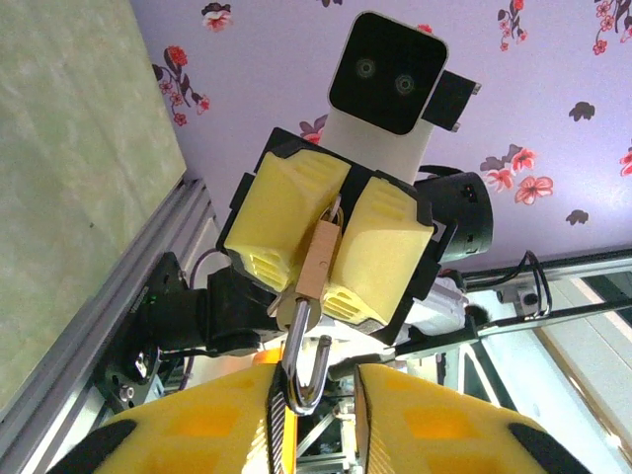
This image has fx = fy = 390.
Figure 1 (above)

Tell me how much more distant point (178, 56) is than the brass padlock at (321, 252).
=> 48.1 cm
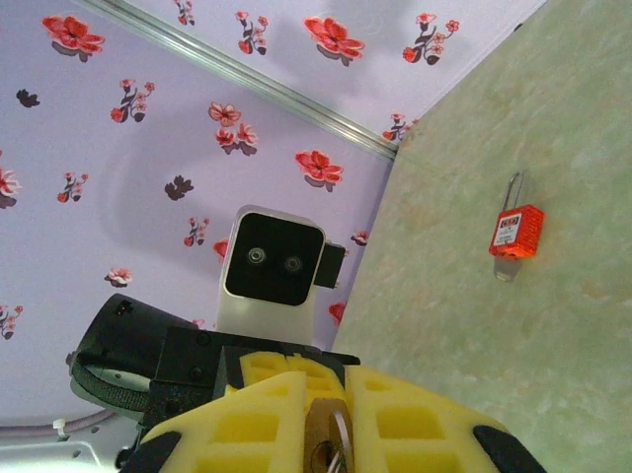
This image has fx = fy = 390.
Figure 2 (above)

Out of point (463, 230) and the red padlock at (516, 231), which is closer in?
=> the red padlock at (516, 231)
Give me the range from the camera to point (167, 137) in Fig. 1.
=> 55.2 cm
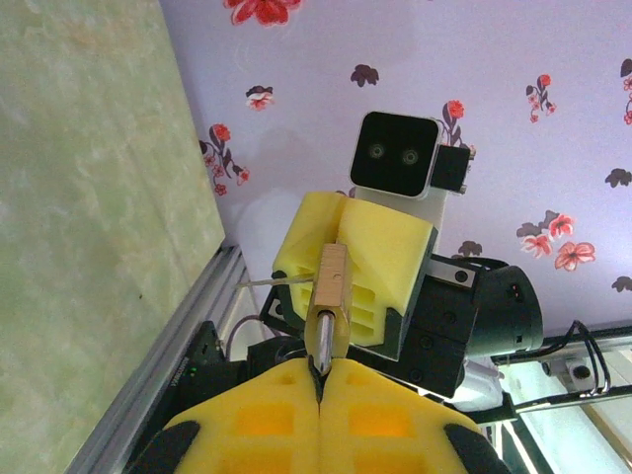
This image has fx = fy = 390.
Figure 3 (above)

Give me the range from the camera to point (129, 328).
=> 33.6 cm
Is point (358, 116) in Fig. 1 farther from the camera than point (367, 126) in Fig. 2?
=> no
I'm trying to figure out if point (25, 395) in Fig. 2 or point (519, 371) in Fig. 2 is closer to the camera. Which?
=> point (519, 371) in Fig. 2
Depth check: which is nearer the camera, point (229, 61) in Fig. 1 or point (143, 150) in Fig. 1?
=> point (143, 150) in Fig. 1
